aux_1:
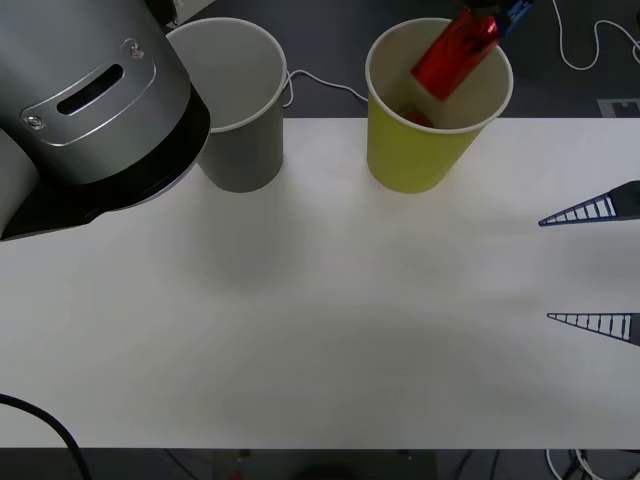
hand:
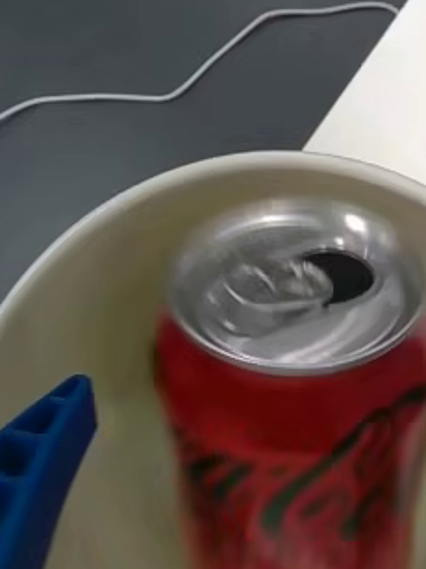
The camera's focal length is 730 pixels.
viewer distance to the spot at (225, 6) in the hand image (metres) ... 1.32
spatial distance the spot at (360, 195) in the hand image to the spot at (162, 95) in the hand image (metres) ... 1.12
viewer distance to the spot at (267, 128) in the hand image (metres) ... 1.27
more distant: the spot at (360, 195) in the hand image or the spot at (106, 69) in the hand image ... spot at (106, 69) in the hand image
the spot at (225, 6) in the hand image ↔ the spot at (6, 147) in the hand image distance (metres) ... 0.48
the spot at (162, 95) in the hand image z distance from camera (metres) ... 1.31
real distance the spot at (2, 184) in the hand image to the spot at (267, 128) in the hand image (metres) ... 0.48
